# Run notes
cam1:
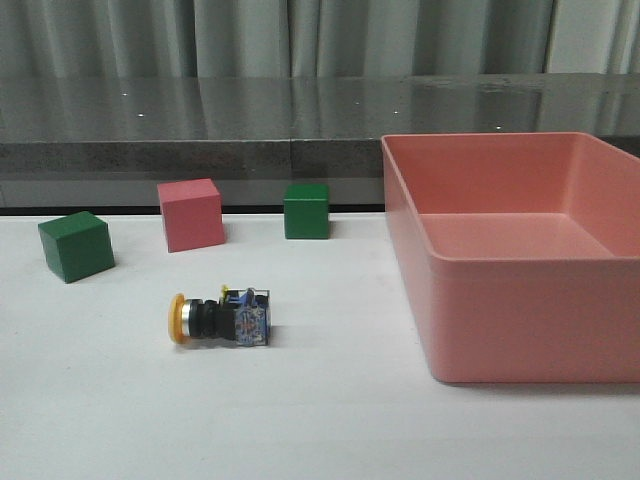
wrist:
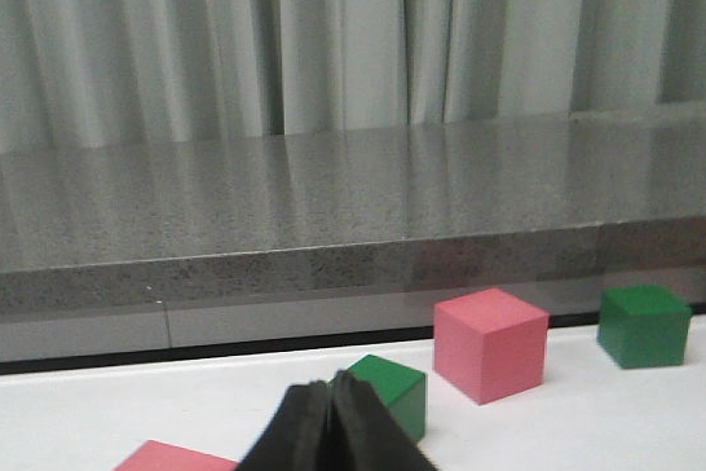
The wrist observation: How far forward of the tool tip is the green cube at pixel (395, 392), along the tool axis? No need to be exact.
249 mm.
